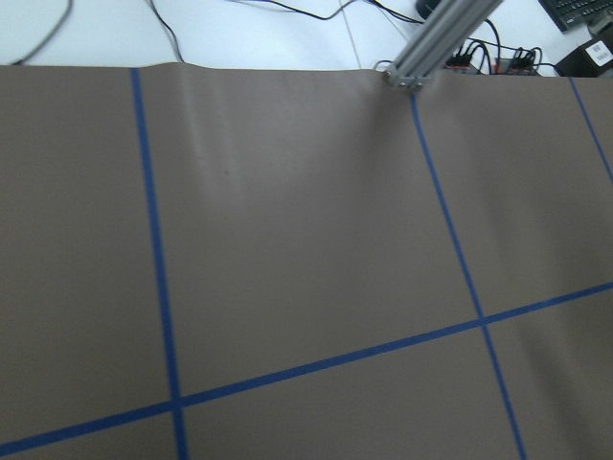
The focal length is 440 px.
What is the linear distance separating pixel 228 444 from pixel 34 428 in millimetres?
177

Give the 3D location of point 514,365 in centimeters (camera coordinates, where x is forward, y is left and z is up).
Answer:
(59.8, -28.0, -18.0)

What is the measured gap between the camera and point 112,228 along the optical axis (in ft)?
1.56

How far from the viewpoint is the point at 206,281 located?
19.38 inches

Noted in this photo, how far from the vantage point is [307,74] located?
636 mm

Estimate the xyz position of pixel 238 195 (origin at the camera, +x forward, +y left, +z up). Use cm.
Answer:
(53.8, 8.3, 4.5)

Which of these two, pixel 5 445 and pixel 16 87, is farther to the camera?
pixel 16 87

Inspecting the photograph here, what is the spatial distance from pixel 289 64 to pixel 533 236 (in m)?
0.49

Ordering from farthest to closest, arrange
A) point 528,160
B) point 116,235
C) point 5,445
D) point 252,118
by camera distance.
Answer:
point 528,160 → point 252,118 → point 116,235 → point 5,445

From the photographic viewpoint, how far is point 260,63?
2.454ft

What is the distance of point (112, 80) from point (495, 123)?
0.59 meters

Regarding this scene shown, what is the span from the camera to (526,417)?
57.7 cm

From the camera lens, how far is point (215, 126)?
0.56 m

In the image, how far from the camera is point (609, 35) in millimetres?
1052

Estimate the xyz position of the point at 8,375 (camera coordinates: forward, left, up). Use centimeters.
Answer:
(40.3, 27.2, -13.0)

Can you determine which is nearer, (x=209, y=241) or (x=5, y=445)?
(x=5, y=445)

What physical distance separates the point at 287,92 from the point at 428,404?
443 mm

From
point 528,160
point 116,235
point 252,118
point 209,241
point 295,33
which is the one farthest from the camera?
point 295,33

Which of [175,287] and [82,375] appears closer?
[82,375]

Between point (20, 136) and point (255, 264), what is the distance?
286 mm

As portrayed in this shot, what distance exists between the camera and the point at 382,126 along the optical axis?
0.65 metres

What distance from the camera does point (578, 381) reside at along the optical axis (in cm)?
62.6

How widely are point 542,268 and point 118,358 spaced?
59.4 cm
